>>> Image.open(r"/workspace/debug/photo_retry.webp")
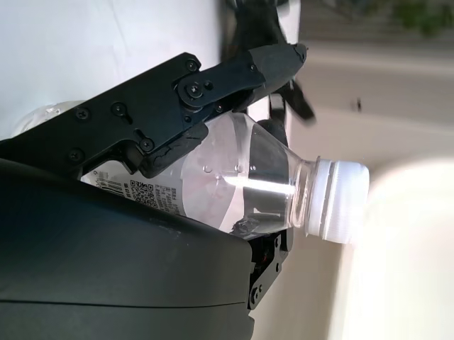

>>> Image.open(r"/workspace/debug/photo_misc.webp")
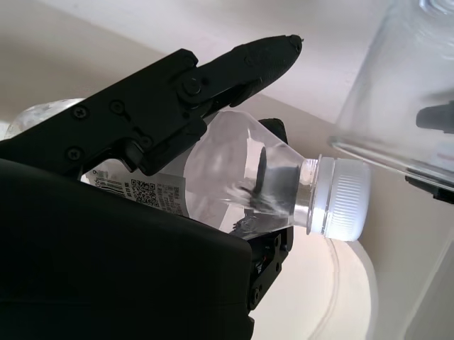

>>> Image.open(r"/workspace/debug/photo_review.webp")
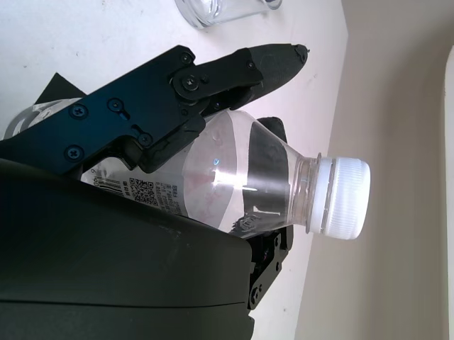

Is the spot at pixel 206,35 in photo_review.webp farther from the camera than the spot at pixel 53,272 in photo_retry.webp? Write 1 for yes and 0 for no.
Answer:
1
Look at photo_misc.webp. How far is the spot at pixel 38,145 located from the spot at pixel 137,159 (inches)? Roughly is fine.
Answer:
1 in.
